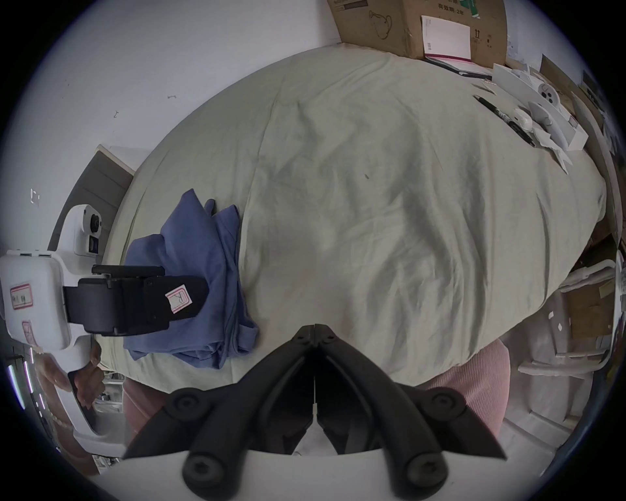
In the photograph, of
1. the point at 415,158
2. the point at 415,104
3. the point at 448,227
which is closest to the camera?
the point at 448,227

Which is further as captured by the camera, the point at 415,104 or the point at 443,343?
the point at 415,104

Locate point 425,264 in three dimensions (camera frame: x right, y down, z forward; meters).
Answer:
(0.087, 0.010, 0.126)

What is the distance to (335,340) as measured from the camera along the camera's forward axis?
8.3 centimetres

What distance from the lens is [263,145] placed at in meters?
0.24

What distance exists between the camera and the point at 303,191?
7.37 inches

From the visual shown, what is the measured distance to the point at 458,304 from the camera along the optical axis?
0.354ft

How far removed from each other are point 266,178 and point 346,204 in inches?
4.33

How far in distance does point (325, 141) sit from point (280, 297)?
190 millimetres

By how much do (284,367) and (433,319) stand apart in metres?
0.11

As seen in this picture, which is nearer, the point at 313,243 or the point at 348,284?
the point at 348,284

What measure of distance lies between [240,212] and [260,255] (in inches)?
2.69

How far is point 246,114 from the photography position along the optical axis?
0.33m

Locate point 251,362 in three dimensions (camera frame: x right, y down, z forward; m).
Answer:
(-0.055, 0.100, 0.141)

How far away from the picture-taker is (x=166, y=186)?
0.34 metres

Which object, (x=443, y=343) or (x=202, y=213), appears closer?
(x=443, y=343)

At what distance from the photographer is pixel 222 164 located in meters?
0.27

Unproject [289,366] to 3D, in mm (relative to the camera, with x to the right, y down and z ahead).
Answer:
(-9, 46, 65)

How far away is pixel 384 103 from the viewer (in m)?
0.21

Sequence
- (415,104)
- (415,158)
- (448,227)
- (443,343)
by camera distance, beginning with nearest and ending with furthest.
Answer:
(443,343)
(448,227)
(415,158)
(415,104)

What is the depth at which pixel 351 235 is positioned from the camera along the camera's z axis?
0.505 ft

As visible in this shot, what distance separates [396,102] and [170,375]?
50.9cm
